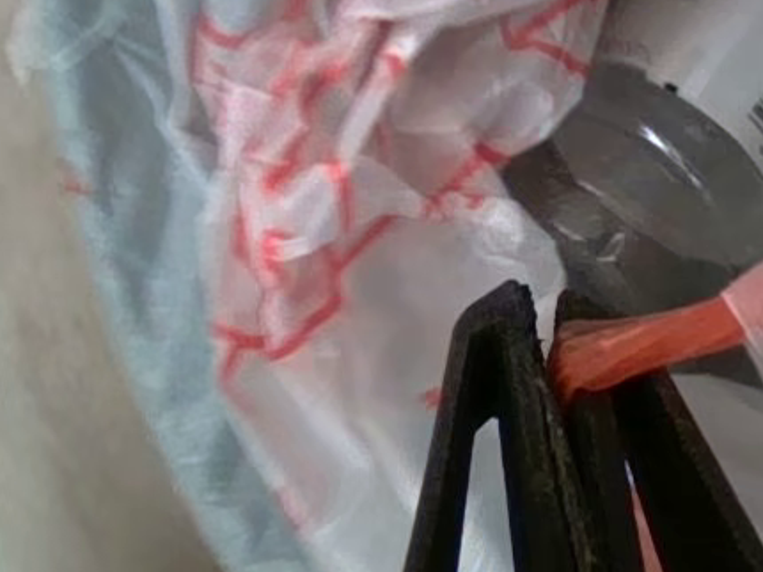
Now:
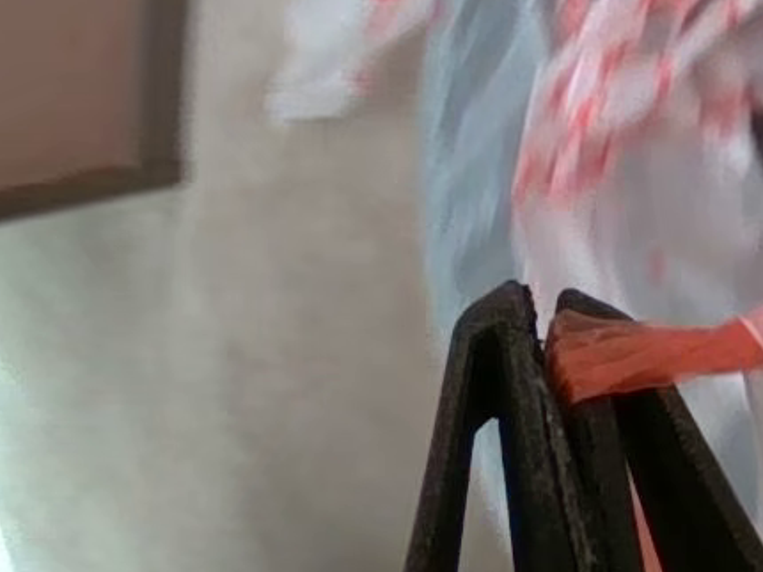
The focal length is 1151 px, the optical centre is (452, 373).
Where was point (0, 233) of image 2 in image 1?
out of view
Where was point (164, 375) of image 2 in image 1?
out of view
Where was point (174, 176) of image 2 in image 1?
out of view
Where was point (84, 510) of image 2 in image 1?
out of view
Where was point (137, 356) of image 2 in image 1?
out of view
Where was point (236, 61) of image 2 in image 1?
out of view
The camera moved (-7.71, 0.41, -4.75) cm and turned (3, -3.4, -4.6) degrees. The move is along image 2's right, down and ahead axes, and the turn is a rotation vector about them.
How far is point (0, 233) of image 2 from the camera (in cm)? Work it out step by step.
Match in image 1: out of view, so can't triangulate
Estimated depth ≈ 97.8 cm
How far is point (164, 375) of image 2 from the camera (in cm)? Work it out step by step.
Match in image 1: out of view, so can't triangulate
Estimated depth ≈ 87.5 cm
